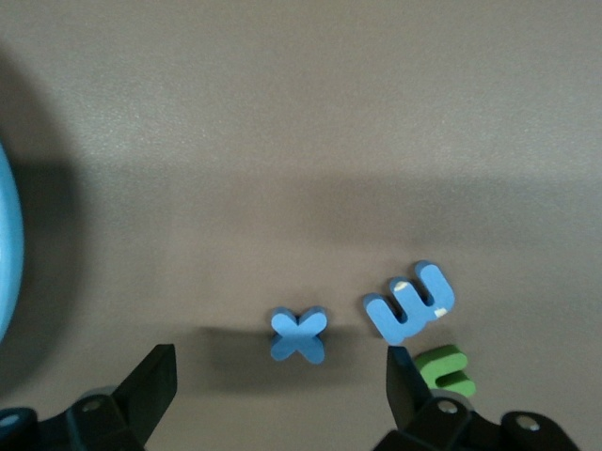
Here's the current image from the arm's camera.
Q: Tell me the distance from the viewpoint to the point at (23, 422). [inches]
A: 4 inches.
Q: From the viewpoint of this shot, is the point at (134, 249) under 10 inches away? Return a boolean.
A: True
Q: Give the depth of the point at (434, 194) relative to the camera. [inches]
A: 6 inches.
Q: I need to know: is the point at (345, 293) over 10 inches from the camera? Return a boolean.
A: False
Q: how far apart the point at (23, 422) and the point at (345, 293)
[inches]
A: 5 inches.
